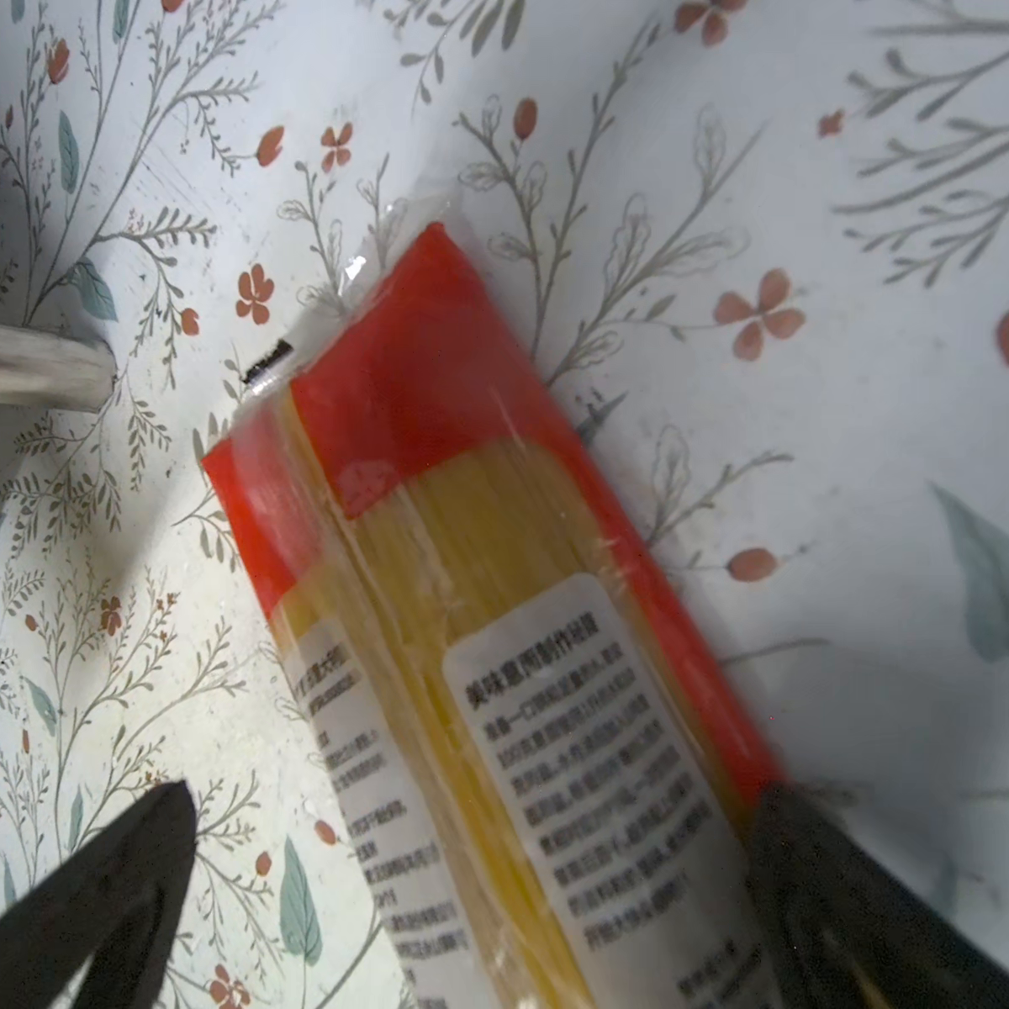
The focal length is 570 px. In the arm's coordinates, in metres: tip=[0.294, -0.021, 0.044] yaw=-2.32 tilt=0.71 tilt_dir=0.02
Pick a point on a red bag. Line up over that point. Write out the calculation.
Red bag: at (478, 568)
Going straight down, the gripper lands at: (474, 805)
Offset right in the picture ≈ 0.001 m
Offset up in the picture ≈ 0.037 m
Picture right, in the arm's axes = (cos(yaw), sin(yaw)) = (cos(-2.32), sin(-2.32)) = (-0.681, -0.732)
Picture up, in the arm's axes = (-sin(yaw), cos(yaw)) = (0.732, -0.681)
Move = offset right × picture right + offset up × picture up = 0.001 × (-0.681, -0.732) + 0.037 × (0.732, -0.681) = (0.026, -0.026) m
New position = tip + move = (0.294, -0.021) + (0.026, -0.026) = (0.320, -0.047) m
Length of the move = √(0.026² + (-0.026)²) = 0.037 m
Already lined up (within 0.02 m)? 0.037 ≥ 0.02, so no
